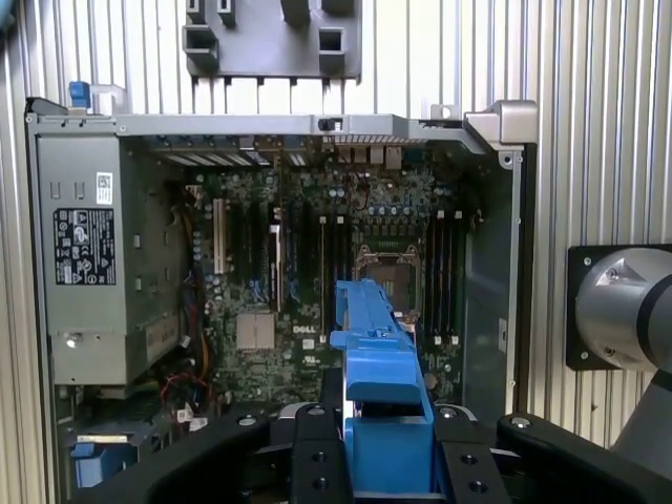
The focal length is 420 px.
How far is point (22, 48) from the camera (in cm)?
48.7
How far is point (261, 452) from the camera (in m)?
0.103
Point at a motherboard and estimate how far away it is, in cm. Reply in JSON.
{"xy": [284, 230], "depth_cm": 43.1}
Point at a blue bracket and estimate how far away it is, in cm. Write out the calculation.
Location: (389, 446)
Edge pixels: (346, 392), (422, 381)
Apparent size = sqrt((422 - 346)^2 + (392 - 381)^2) = 77 px
True size ≈ 2.1 cm
Depth = focal length * true size / apparent size = 420 * 2.1 / 77 = 11.5 cm
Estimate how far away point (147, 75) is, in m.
0.492
